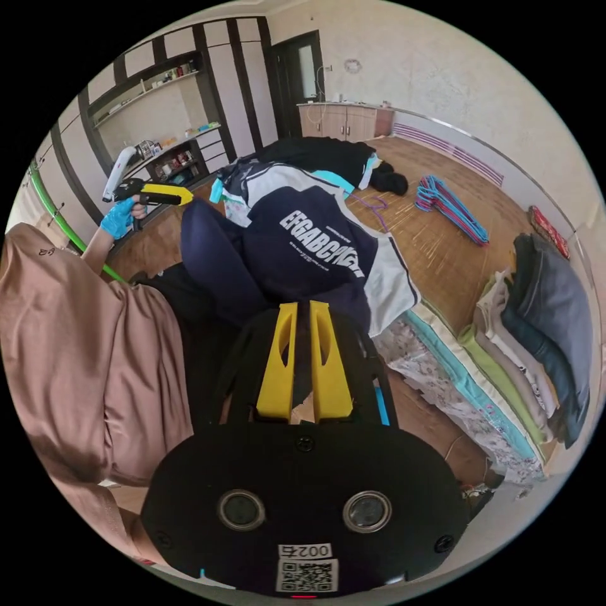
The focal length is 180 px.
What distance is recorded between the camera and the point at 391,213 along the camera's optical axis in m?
0.627

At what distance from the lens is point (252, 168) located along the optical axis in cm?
72.5

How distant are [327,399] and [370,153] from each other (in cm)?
109.7

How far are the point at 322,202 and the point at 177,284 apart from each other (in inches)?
21.38

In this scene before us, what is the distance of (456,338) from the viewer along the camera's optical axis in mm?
390

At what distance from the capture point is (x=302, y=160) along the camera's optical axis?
29.37 inches

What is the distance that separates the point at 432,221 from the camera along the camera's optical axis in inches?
23.92

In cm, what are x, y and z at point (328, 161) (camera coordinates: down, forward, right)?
(-69.6, 69.3, 11.3)

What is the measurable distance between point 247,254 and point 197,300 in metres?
0.192

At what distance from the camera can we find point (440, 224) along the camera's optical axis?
1.975ft

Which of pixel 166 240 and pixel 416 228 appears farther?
pixel 166 240

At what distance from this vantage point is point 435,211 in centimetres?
65.0

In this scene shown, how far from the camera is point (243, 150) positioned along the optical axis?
2.619 meters

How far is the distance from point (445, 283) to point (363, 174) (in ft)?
2.046

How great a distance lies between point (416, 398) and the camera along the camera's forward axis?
2.815 ft

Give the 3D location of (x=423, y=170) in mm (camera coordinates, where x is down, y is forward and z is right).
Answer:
(-1021, 929, 901)

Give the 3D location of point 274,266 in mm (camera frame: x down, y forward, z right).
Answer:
(-108, 484, -88)

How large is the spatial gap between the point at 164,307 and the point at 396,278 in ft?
1.950

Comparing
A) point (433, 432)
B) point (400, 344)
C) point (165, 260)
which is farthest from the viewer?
point (165, 260)

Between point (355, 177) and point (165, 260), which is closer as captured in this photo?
point (355, 177)

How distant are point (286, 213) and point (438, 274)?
0.555 m

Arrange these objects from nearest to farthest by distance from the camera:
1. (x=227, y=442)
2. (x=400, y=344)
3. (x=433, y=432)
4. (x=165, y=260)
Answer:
(x=227, y=442)
(x=400, y=344)
(x=433, y=432)
(x=165, y=260)
